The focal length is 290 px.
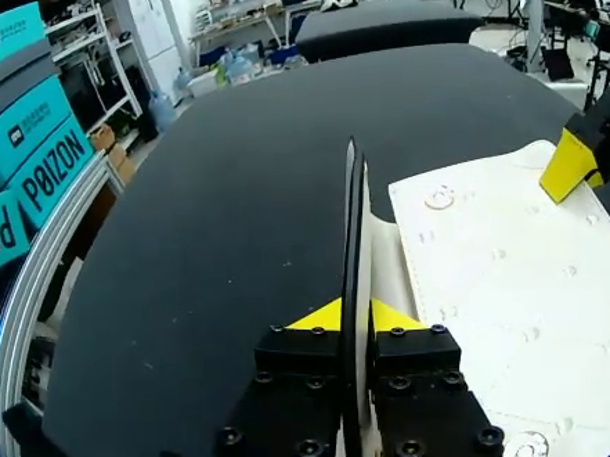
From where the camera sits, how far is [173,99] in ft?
11.74

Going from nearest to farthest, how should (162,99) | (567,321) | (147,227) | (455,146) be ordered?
(567,321) → (455,146) → (147,227) → (162,99)

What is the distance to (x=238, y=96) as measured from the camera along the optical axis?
562 mm

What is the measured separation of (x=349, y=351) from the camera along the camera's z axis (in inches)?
3.41

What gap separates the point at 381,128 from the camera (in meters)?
0.32

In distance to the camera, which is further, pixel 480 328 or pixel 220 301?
pixel 220 301

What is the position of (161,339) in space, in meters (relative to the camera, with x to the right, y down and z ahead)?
(-0.122, 0.093, 0.211)

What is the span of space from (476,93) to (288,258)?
33.5 cm

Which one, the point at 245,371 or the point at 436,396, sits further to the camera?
the point at 245,371

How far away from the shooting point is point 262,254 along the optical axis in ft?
0.79

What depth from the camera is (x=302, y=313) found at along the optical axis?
19.3 cm

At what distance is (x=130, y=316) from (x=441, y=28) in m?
1.15

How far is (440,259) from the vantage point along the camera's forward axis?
136mm

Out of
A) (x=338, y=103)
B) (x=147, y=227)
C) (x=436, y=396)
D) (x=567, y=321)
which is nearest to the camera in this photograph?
(x=436, y=396)

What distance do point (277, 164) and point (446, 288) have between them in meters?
0.25

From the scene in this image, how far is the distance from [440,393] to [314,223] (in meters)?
0.19

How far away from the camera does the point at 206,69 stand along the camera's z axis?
12.566ft

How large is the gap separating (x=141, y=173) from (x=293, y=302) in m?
0.40

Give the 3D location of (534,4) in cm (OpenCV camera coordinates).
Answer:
(126.6, -128.3, 90.7)

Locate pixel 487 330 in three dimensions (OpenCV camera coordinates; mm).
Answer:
(75, 46, 103)

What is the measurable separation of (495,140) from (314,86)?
13.11 inches

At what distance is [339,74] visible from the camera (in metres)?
0.49

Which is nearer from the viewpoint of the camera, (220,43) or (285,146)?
(285,146)
